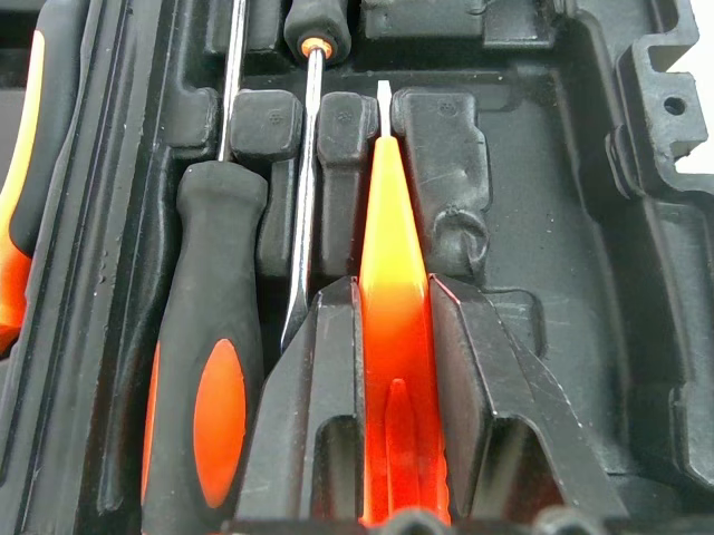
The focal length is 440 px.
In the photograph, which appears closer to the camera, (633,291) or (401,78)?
(633,291)

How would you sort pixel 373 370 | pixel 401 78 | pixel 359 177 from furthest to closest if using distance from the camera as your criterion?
pixel 401 78 > pixel 359 177 > pixel 373 370

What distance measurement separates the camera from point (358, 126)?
11.0 cm

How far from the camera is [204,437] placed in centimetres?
8.8

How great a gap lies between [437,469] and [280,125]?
0.086 metres

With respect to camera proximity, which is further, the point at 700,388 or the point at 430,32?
the point at 430,32

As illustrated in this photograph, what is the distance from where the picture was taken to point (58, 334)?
94 mm

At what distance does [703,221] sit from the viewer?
0.330ft

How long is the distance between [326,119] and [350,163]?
0.013m

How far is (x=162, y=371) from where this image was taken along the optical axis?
0.093m

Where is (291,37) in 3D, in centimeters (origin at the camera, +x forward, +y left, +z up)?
(12.4, 1.8, 6.6)

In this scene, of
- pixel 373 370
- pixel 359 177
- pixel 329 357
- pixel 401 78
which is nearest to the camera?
pixel 329 357

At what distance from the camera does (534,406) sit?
0.198 ft

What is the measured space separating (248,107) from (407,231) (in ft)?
0.173

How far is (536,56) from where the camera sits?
12.8 cm

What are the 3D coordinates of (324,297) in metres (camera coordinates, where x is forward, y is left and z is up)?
(0.087, 0.006, -0.005)

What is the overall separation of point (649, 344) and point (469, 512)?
0.066 m

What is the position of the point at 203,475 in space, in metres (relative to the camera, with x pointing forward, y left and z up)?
(0.086, 0.030, -0.041)

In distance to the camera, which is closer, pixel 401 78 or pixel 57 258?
pixel 57 258

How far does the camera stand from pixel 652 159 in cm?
10.3

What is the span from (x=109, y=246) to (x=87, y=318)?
16mm

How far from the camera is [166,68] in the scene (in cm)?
11.7

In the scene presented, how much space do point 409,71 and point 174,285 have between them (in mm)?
93
